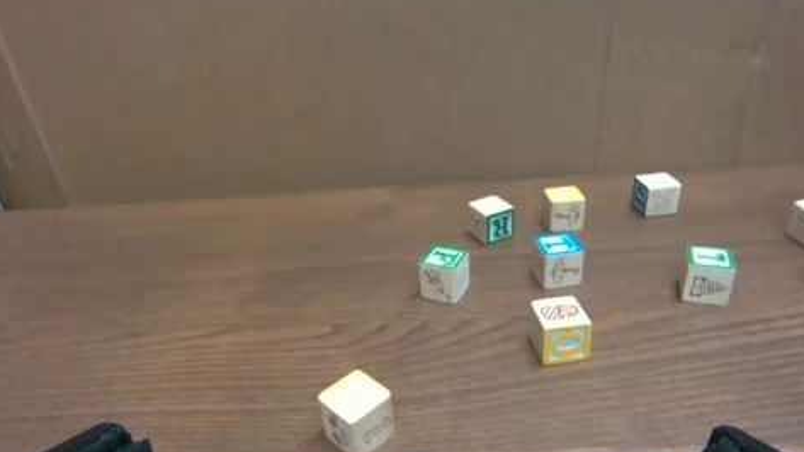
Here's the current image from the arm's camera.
Query: With x increasing to the right across the image, is the x-coordinate of the green-faced cube @ 711,260 greater than that of the cream cube @ 356,401?
Result: yes
Query: Counting objects from the left edge of the photo, would the green-faced cube @ 711,260 be counted before the cream cube @ 356,401?
Result: no
